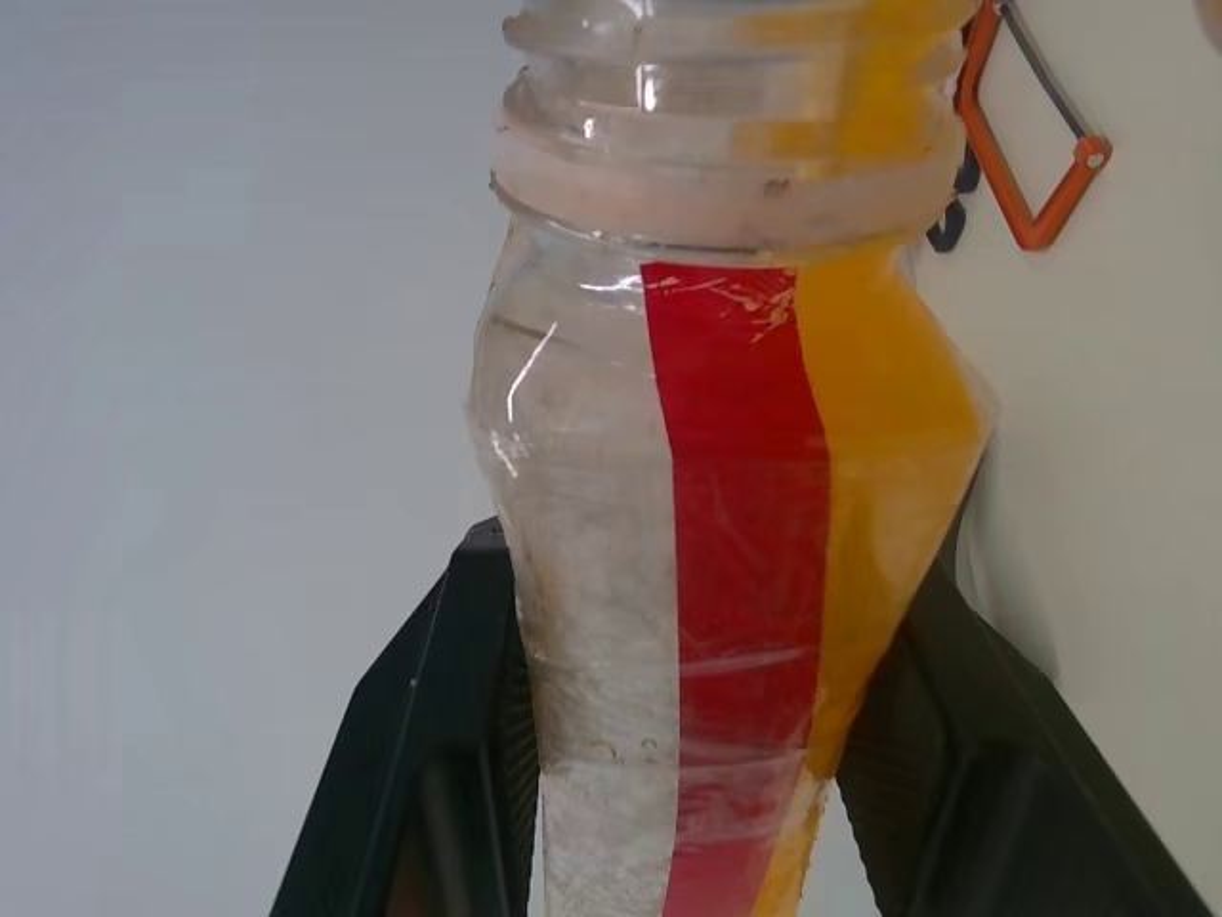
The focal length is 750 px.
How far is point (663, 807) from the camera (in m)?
0.076
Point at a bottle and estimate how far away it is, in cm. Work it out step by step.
Position in the image: (728, 300)
Edge pixels: (480, 458), (976, 458)
Apparent size = 976 − 480 = 496 px
Actual size ≈ 4.0 cm
Distance = focal length × actual size / apparent size = 750 × 4.0 / 496 = 6.0 cm
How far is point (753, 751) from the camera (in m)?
0.070
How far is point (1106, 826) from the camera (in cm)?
5.8
